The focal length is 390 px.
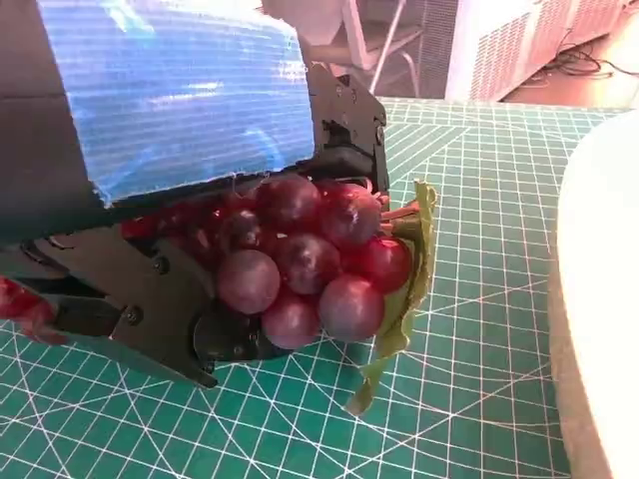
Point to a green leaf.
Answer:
(404, 300)

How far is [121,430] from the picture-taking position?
0.429 feet

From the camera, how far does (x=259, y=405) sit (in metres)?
0.13

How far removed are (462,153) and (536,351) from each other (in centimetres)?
14.1

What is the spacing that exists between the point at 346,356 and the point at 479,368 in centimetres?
4.8

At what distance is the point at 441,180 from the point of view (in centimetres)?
22.5

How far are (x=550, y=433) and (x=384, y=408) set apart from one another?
0.05 m

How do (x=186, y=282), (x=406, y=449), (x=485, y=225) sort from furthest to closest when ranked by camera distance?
1. (x=485, y=225)
2. (x=406, y=449)
3. (x=186, y=282)

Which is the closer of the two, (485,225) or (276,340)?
(276,340)

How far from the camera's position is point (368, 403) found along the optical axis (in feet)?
0.43

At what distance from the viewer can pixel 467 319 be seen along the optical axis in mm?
155

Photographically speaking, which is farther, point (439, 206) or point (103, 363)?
point (439, 206)

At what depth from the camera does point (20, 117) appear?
0.05 metres

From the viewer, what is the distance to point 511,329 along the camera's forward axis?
15.0 centimetres

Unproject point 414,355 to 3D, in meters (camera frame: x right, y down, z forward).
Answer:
(0.036, 0.042, 0.144)

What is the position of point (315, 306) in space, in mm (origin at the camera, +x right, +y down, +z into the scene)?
(-1, 19, 112)

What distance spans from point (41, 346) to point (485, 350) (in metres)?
0.17

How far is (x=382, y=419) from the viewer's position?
12.8cm
